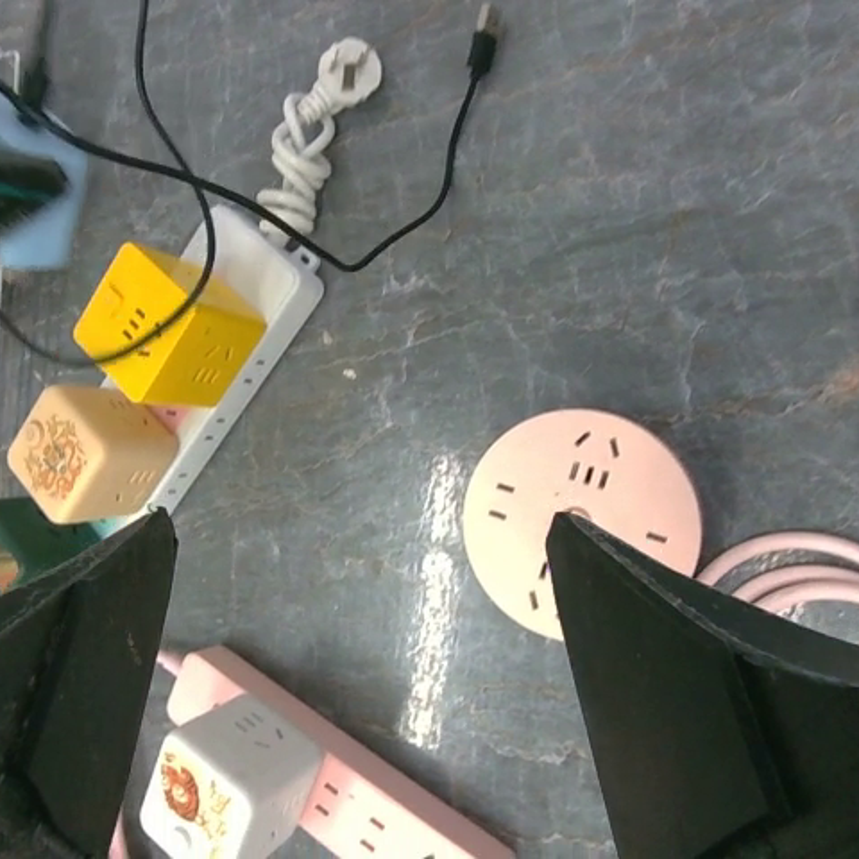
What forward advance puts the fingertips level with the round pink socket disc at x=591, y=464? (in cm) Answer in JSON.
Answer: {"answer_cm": 10.0}
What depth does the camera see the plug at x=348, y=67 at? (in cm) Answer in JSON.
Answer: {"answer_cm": 36.0}
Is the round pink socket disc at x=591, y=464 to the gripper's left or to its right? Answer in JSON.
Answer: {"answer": "right"}
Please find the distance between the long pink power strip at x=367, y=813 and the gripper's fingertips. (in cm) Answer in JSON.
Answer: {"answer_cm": 25.1}
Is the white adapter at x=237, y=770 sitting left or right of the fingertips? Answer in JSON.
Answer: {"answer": "left"}
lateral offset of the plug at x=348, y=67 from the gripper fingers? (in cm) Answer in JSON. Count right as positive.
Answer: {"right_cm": -0.8}
